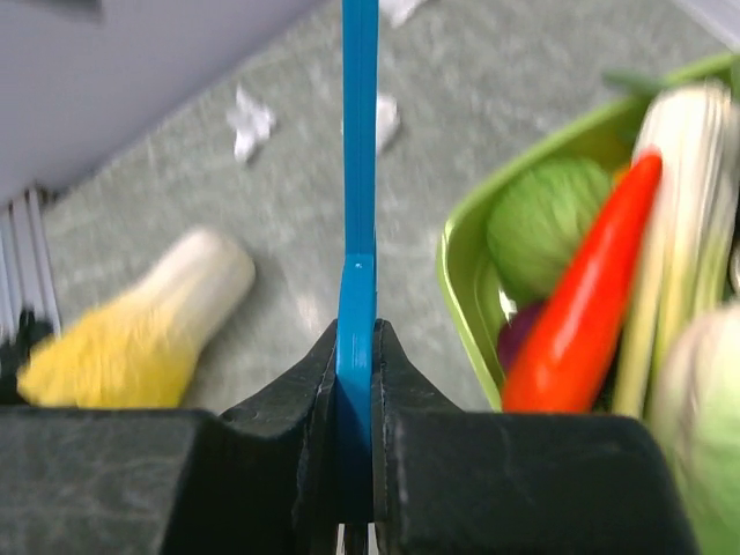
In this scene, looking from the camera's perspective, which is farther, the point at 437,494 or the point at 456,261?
the point at 456,261

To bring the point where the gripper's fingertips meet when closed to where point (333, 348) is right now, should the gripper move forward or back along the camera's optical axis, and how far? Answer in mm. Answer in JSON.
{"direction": "back", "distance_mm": 36}

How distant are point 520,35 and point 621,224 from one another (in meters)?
0.28

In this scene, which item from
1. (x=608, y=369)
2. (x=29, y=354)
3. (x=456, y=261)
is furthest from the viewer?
(x=29, y=354)

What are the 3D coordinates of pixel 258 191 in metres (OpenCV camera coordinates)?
(-0.128, -0.089, 0.484)

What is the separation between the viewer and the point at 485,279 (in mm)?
368

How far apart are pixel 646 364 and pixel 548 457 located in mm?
267

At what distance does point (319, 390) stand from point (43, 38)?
22.79 inches

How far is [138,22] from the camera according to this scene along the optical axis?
497 millimetres

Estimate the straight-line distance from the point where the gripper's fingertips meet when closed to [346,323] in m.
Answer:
0.04

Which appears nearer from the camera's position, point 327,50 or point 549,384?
point 549,384

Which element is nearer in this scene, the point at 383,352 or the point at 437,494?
the point at 437,494

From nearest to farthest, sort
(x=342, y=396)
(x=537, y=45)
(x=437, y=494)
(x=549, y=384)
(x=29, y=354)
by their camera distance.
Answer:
(x=437, y=494)
(x=342, y=396)
(x=549, y=384)
(x=537, y=45)
(x=29, y=354)

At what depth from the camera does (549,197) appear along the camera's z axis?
0.917 ft

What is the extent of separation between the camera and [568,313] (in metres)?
0.25

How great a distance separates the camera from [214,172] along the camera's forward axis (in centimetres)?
51.2

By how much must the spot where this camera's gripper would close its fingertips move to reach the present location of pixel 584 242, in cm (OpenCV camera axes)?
(12.6, -3.8, 11.6)

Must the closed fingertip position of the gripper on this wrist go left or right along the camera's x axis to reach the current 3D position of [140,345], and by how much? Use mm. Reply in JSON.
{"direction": "left", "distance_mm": 193}

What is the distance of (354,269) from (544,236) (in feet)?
0.65

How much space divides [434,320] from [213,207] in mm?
279

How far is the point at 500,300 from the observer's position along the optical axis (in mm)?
365

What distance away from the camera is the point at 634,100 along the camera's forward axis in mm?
299

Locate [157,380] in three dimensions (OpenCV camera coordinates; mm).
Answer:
(-187, 90, 382)

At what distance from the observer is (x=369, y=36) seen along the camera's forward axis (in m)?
0.10

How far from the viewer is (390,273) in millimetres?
409

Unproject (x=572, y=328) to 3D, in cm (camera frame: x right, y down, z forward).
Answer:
(10.6, 2.9, 24.7)

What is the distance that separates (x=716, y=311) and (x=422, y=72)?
0.35 metres
